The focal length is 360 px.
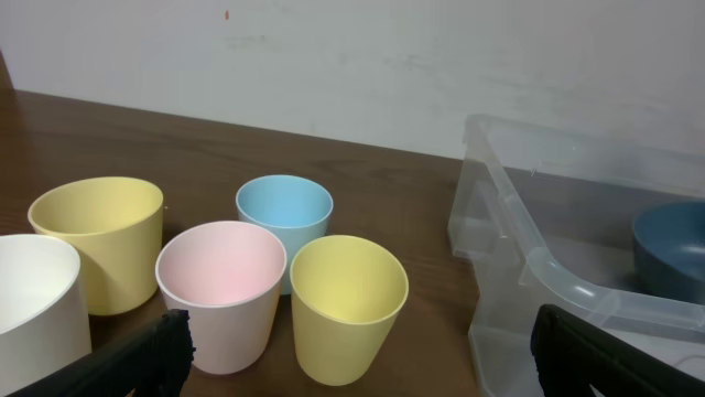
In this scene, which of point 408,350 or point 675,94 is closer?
point 408,350

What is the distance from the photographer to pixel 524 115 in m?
0.571

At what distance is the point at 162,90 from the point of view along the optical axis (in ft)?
1.888

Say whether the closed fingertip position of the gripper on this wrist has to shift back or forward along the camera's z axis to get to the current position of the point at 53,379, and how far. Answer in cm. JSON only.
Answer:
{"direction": "back", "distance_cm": 3.5}

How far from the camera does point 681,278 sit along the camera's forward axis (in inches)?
11.87

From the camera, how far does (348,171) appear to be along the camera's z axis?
52.2 cm

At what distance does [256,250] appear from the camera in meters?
0.254

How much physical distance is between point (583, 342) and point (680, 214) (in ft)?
1.316

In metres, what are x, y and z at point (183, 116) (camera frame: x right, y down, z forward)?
(-0.288, -0.139, 0.596)

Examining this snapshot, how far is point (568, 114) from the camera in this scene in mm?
567

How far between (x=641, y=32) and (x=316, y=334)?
0.608 m

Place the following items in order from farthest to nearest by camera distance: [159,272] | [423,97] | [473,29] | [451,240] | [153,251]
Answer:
[423,97] > [473,29] > [451,240] > [153,251] > [159,272]

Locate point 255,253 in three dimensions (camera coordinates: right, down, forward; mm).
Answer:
(-71, 38, 255)

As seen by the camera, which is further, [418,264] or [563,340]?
[418,264]

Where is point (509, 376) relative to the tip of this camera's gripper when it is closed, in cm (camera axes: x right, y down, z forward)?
(9.7, 7.6, 12.4)

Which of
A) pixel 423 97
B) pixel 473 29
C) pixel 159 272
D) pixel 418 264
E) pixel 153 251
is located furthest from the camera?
pixel 423 97

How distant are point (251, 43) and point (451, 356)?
1.611 feet

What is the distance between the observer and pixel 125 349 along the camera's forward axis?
70 mm

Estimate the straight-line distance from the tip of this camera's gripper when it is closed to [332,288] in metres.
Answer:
0.182

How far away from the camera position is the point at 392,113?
22.74 inches

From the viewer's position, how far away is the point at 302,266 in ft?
0.791

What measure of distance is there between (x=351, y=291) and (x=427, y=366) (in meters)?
0.084

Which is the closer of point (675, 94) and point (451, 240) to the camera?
point (451, 240)

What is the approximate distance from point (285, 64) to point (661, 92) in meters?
0.579

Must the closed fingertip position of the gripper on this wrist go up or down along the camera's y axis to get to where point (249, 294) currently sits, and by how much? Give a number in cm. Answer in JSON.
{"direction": "down", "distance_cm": 3.9}

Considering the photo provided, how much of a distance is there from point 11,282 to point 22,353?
7.5 cm

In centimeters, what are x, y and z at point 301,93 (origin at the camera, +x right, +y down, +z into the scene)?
(-8.5, -16.8, 56.6)
